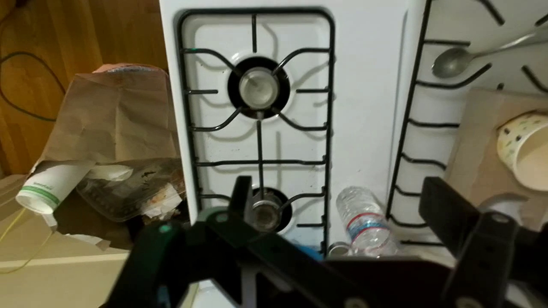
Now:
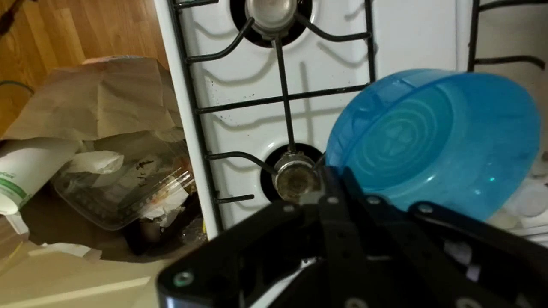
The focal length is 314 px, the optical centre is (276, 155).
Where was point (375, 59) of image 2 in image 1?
[331, 139]
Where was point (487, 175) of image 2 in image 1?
hidden
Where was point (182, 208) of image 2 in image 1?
[176, 210]
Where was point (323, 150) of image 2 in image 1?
[288, 197]
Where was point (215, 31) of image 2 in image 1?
[215, 101]
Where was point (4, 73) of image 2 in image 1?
[19, 45]
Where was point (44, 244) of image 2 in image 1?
[68, 234]
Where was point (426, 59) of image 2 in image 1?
[369, 144]
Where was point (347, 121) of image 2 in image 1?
hidden
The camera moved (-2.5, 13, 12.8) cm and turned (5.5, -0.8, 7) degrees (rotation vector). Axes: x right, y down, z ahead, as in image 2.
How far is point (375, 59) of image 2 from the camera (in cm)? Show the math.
Match in image 1: (331, 139)
Lens distortion: small
With the camera's turn undone = (331, 139) rotated by (-5.5, 0.8, -7) degrees = (335, 162)
Shift in y = 162 - 59 = 103 px
Pixels from centre = 162 - 155 = 7 px
Depth = (focal length * move down - pixels from centre * move ahead) / shift = (314 * 13 - 7 * 12.8) / 103 = (4082 - 89.6) / 103 = 3992.4 / 103 = 38.8 cm
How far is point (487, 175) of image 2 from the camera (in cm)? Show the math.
Match in image 1: hidden, so can't triangulate
Depth by eye: about 19.5 cm
